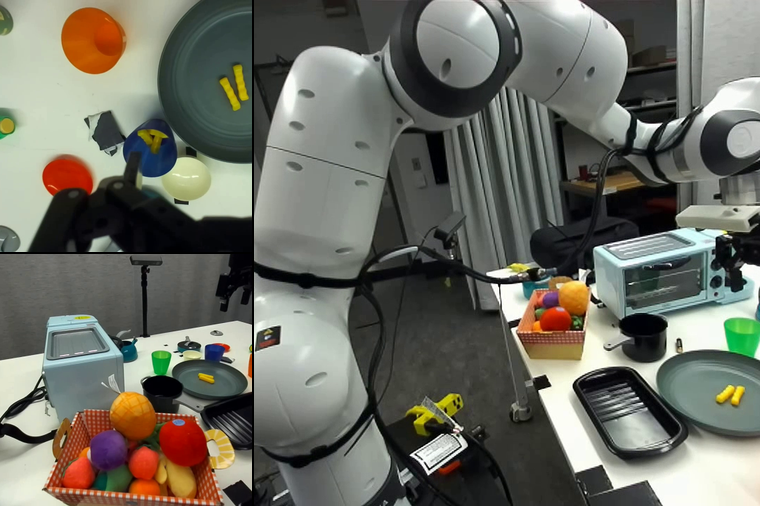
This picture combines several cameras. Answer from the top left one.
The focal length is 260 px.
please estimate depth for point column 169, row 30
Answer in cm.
~36.9 cm
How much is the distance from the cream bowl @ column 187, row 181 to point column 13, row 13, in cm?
~38.2 cm
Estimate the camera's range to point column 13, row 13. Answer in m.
~0.418 m
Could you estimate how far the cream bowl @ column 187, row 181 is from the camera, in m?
~0.425 m
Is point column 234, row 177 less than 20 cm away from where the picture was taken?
no
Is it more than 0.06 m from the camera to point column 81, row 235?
yes
